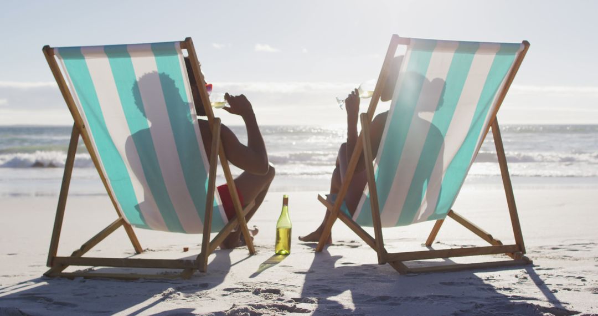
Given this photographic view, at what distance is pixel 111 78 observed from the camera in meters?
2.57

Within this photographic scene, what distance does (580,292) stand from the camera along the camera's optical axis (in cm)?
227

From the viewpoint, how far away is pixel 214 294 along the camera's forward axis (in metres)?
2.30

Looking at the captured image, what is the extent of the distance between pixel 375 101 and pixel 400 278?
85 cm

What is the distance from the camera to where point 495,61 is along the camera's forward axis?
265 cm

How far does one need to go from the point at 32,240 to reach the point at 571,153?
16523 millimetres

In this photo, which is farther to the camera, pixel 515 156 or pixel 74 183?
pixel 515 156

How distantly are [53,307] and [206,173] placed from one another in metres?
0.94

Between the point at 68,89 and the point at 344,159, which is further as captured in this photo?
the point at 344,159

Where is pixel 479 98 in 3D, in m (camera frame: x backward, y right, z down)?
(-2.76, 0.91, -0.30)

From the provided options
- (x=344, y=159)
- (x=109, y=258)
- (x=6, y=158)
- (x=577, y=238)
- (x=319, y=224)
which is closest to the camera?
(x=109, y=258)

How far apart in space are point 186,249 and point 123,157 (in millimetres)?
987

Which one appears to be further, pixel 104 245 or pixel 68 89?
pixel 104 245

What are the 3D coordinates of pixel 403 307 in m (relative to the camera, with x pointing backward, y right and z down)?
(-2.09, 0.40, 0.57)

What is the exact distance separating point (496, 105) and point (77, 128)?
213 centimetres

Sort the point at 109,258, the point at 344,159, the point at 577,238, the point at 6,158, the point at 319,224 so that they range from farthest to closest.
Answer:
the point at 6,158 > the point at 319,224 > the point at 577,238 > the point at 344,159 > the point at 109,258

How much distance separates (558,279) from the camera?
2492mm

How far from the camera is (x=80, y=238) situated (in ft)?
13.4

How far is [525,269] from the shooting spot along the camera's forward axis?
8.96ft

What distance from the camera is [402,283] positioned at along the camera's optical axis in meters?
2.48

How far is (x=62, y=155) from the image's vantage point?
1653 centimetres

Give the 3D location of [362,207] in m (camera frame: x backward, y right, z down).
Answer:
(-2.91, 0.34, 0.26)

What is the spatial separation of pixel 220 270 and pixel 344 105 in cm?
109
